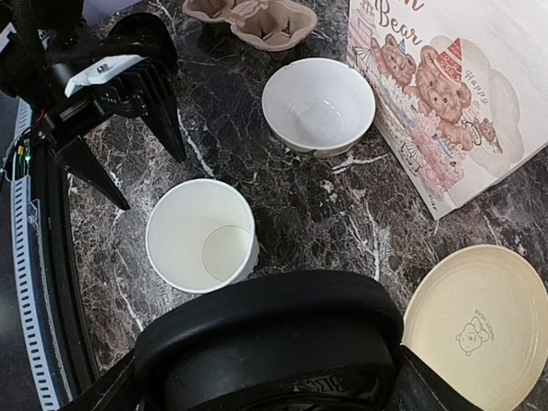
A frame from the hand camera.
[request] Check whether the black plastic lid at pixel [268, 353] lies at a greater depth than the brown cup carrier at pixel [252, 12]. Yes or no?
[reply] No.
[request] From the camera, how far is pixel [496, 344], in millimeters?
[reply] 269 millimeters.
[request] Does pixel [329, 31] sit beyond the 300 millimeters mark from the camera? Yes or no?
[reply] Yes.
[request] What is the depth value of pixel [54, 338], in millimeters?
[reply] 318 millimeters.
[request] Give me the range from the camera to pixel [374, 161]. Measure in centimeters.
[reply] 35.1 centimeters.
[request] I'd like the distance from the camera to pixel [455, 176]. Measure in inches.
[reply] 9.8 inches.
